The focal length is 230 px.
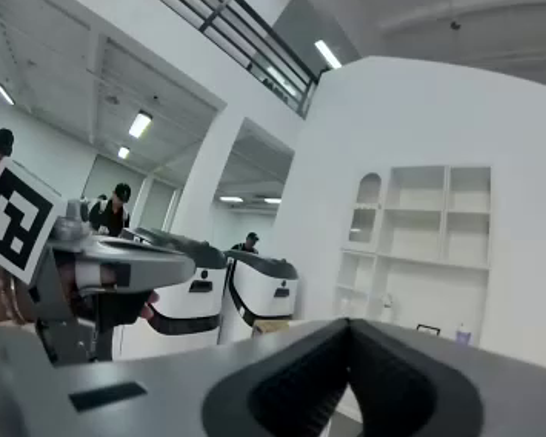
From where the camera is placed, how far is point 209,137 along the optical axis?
7.354 feet

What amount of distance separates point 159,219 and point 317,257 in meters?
6.071

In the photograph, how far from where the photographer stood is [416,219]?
143.1cm

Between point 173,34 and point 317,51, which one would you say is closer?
point 173,34

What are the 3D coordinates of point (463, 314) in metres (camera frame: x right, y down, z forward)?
(1.108, 0.629, 1.040)

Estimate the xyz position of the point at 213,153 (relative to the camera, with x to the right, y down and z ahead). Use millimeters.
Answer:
(-572, -593, 2192)

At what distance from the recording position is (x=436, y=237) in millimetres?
1302

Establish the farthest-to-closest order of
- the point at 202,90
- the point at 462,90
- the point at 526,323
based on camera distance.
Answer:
1. the point at 202,90
2. the point at 462,90
3. the point at 526,323

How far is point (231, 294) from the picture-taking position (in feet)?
5.609

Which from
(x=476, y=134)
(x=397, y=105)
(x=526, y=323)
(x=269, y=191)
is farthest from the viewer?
(x=269, y=191)

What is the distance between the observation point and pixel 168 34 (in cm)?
181.6

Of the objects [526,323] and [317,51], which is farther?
[317,51]

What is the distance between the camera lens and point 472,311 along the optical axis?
3.285ft

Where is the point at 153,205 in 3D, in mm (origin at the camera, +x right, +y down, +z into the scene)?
(-3428, -335, 6737)

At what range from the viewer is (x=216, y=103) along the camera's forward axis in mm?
2284

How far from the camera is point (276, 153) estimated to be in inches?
125.95

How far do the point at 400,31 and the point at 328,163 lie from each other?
168.66 inches

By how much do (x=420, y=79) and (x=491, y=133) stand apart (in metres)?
0.990

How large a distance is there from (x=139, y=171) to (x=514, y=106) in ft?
25.541

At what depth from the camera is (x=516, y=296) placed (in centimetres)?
81.6

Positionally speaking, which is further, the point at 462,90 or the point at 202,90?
the point at 202,90

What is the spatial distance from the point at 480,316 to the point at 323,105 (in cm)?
274.4

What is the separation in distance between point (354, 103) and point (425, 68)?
0.861 meters
